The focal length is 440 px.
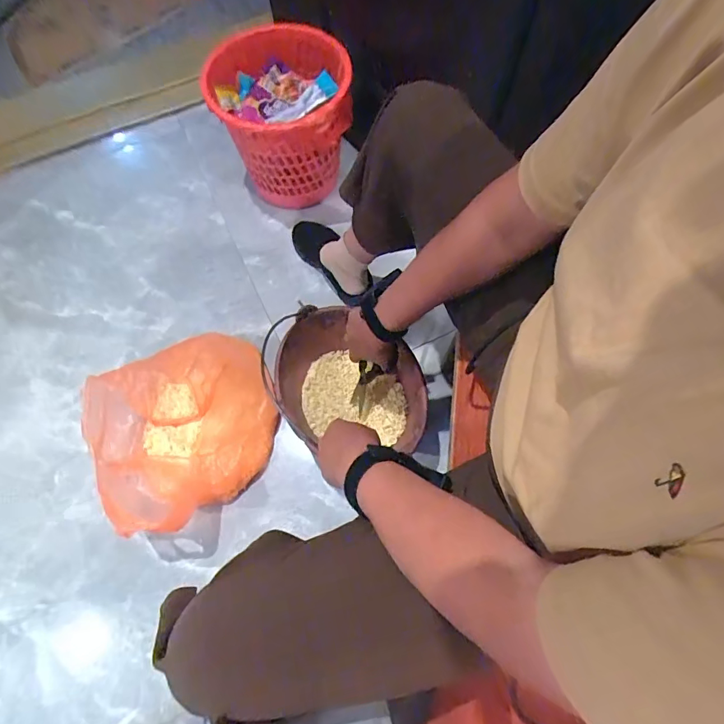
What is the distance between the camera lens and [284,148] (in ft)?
2.632

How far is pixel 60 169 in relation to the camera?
1.028 metres

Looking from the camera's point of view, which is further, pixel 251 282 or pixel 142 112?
pixel 142 112

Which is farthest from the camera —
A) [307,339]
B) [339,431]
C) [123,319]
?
[123,319]

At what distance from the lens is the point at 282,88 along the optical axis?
34.43 inches

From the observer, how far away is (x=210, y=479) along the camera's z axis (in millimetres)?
754

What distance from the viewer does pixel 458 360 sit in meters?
0.606

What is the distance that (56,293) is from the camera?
3.129ft

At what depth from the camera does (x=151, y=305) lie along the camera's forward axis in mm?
910

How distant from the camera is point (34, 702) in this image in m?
0.701

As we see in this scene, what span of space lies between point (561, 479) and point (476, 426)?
0.305 meters

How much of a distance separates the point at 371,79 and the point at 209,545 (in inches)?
35.25

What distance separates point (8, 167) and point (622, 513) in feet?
4.529

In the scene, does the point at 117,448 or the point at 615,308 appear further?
the point at 117,448

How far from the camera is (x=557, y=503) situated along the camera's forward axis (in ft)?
0.913

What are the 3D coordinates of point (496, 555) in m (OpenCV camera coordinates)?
(0.089, 0.127, 0.292)

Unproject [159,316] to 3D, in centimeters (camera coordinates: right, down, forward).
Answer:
(-41.3, -9.3, 90.5)

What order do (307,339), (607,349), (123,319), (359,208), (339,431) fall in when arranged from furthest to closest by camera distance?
(123,319)
(307,339)
(359,208)
(339,431)
(607,349)

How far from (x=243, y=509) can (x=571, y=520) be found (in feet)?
2.117

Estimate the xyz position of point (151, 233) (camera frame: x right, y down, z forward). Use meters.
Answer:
(-0.435, -0.264, 0.911)

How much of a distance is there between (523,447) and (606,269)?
0.476ft

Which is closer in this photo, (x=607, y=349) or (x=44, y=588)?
(x=607, y=349)

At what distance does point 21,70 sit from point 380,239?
1.486m
